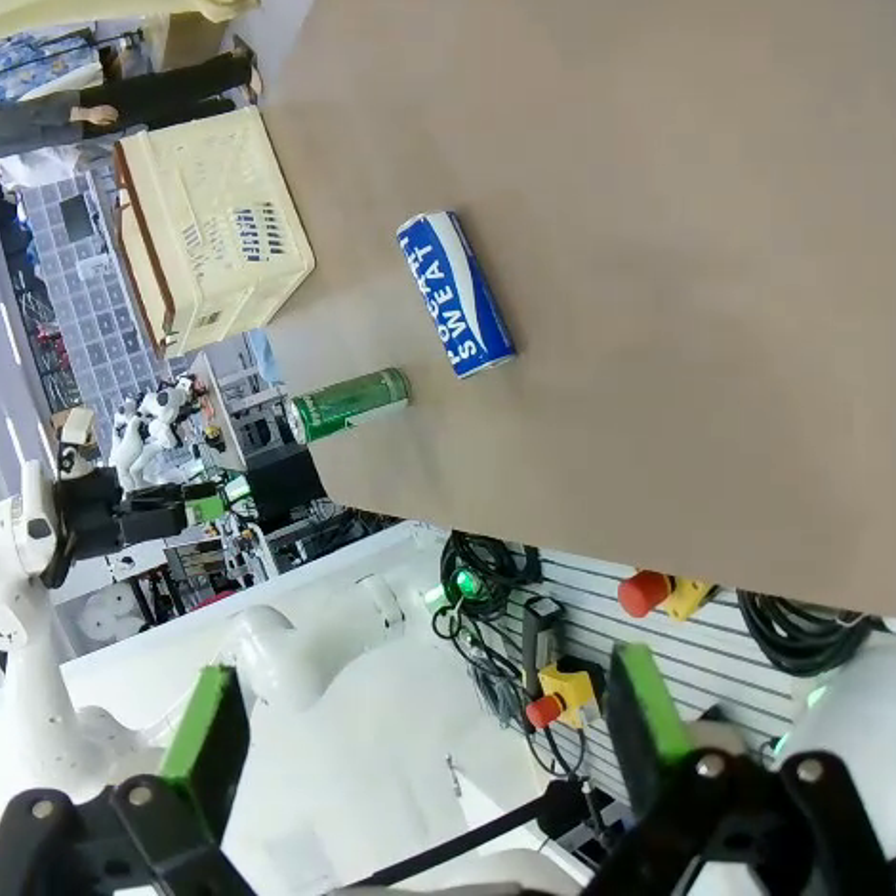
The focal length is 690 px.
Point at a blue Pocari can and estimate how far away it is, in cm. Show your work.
Location: (452, 281)
Edges: (422, 213), (487, 366)
Span in the image = √((487 − 422)² + (366 − 213)²) = 166 px
Actual span ≈ 12.9 cm
Depth = focal length × actual span / span in the image = 690 × 12.9 / 166 = 53.6 cm
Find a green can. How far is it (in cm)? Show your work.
Location: (346, 405)
Edges: (342, 382), (356, 425)
Span in the image = √((356 − 342)² + (425 − 382)²) = 45 px
Actual span ≈ 4.8 cm
Depth = focal length × actual span / span in the image = 690 × 4.8 / 45 = 73.6 cm
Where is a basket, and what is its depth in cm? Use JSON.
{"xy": [214, 248], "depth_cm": 79.4}
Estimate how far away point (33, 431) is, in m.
4.532
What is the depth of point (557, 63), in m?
0.361
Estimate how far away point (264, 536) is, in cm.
279.1
